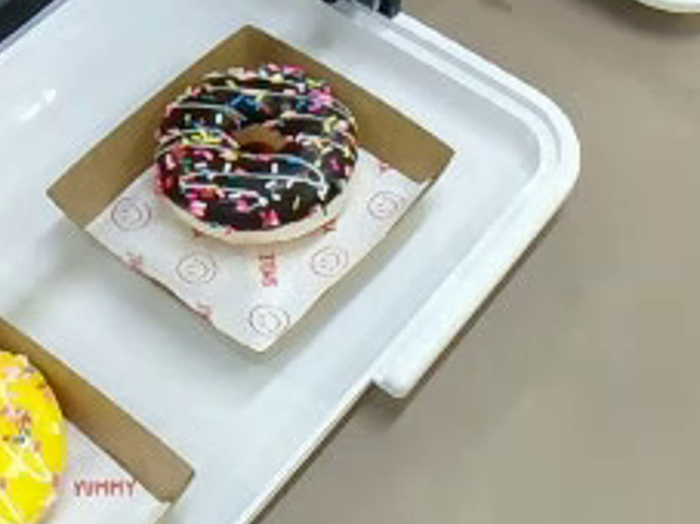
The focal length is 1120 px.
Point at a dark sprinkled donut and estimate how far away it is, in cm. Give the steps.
Location: (257, 143)
Endpoints: (158, 154), (356, 154)
Apparent size = 356 - 158 = 198 px
True size ≈ 9.0 cm
Distance = focal length × true size / apparent size = 1120 × 9.0 / 198 = 50.9 cm
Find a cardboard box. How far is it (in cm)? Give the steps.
Location: (112, 174)
Endpoints: (162, 86), (347, 272)
Apparent size = √((347 - 162)² + (272 - 86)²) = 262 px
True size ≈ 12.6 cm
Distance = focal length × true size / apparent size = 1120 × 12.6 / 262 = 53.9 cm
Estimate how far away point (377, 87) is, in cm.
55.6
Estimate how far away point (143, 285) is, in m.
0.510
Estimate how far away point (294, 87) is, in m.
0.509
